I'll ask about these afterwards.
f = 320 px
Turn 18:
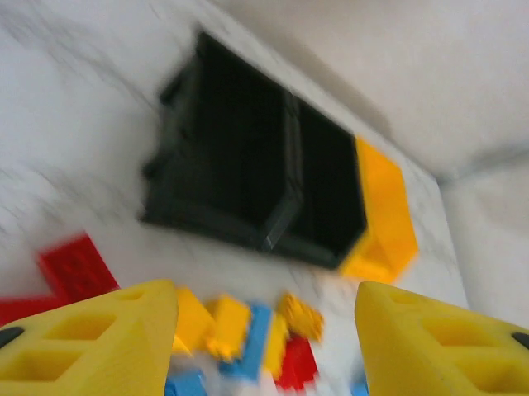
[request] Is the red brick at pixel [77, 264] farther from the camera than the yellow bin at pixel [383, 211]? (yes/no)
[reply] no
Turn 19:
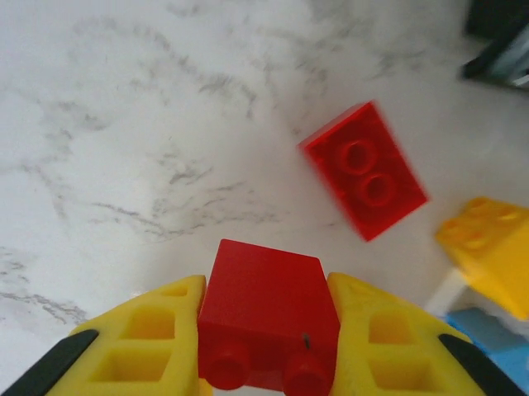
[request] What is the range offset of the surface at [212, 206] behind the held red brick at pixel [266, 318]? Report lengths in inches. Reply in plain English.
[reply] From the viewpoint, the surface at [212, 206] is farther than the held red brick at pixel [266, 318] by approximately 3.3 inches.
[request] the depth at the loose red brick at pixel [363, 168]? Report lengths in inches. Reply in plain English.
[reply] Measured from the camera, the loose red brick at pixel [363, 168] is 5.0 inches away.
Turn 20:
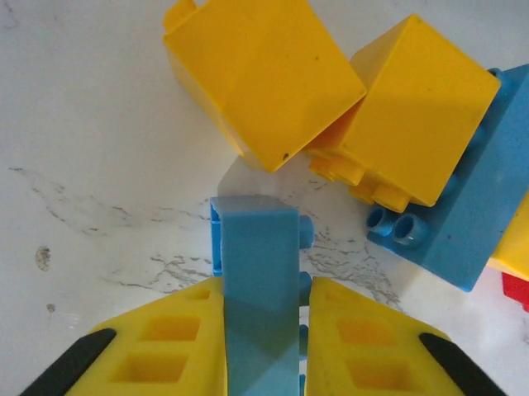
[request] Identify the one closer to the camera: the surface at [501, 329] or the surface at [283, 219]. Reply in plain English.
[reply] For the surface at [501, 329] versus the surface at [283, 219], closer to the camera is the surface at [283, 219].
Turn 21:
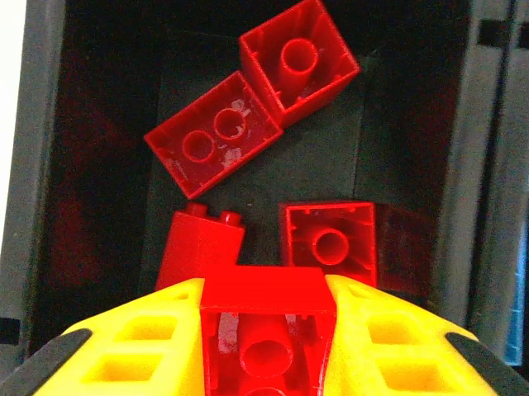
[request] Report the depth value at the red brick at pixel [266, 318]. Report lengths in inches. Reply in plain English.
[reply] The z-distance from the camera to the red brick at pixel [266, 318] is 3.1 inches.
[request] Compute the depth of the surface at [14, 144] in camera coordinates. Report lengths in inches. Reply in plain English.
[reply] The surface at [14, 144] appears at a camera distance of 3.1 inches.
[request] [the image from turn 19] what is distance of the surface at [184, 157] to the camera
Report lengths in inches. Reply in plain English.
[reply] The distance from the camera to the surface at [184, 157] is 5.6 inches.
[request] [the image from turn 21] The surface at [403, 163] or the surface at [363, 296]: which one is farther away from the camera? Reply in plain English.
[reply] Between the surface at [403, 163] and the surface at [363, 296], the greater distance from the camera belongs to the surface at [403, 163].
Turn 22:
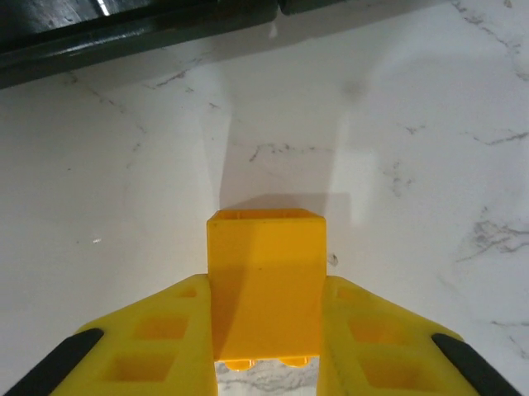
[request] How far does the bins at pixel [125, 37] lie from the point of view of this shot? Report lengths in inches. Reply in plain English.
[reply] The estimated depth of the bins at pixel [125, 37] from the camera is 3.3 inches.
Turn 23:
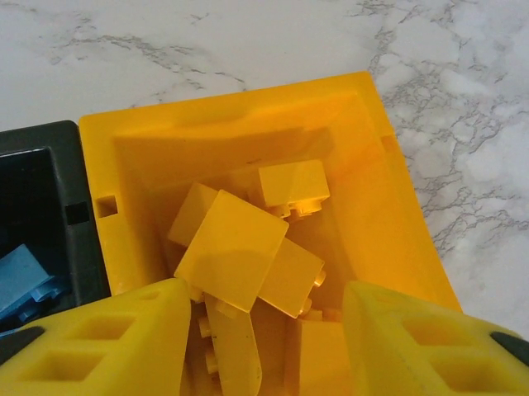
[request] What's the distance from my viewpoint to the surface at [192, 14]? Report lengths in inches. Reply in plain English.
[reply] Along the camera's viewing axis, the surface at [192, 14] is 8.8 inches out.
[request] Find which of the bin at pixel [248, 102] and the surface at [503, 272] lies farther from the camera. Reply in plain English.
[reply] Between the bin at pixel [248, 102] and the surface at [503, 272], the object deeper in the scene is the surface at [503, 272].
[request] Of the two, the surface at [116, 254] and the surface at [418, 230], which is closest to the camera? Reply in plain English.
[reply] Of the surface at [116, 254] and the surface at [418, 230], the camera is closer to the surface at [116, 254].
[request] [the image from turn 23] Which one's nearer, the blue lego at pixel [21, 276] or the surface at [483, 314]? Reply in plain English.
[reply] Checking the blue lego at pixel [21, 276] against the surface at [483, 314], the one with less depth is the blue lego at pixel [21, 276].
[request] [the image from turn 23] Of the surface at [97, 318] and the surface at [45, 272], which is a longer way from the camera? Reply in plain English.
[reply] Of the surface at [97, 318] and the surface at [45, 272], the one sitting further away is the surface at [45, 272].
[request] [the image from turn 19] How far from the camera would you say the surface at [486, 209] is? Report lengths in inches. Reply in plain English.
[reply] The estimated depth of the surface at [486, 209] from the camera is 5.7 inches.
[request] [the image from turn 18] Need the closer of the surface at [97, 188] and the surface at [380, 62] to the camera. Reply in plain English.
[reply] Checking the surface at [97, 188] against the surface at [380, 62], the one with less depth is the surface at [97, 188].
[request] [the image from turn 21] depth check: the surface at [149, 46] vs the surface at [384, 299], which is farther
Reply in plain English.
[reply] Looking at the surface at [149, 46] and the surface at [384, 299], the one further back is the surface at [149, 46].
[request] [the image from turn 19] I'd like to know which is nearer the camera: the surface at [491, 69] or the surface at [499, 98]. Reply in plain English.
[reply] Between the surface at [499, 98] and the surface at [491, 69], the nearer to the camera turns out to be the surface at [491, 69].
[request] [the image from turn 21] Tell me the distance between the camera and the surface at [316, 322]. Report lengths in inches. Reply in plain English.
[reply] The camera is separated from the surface at [316, 322] by 3.0 inches.
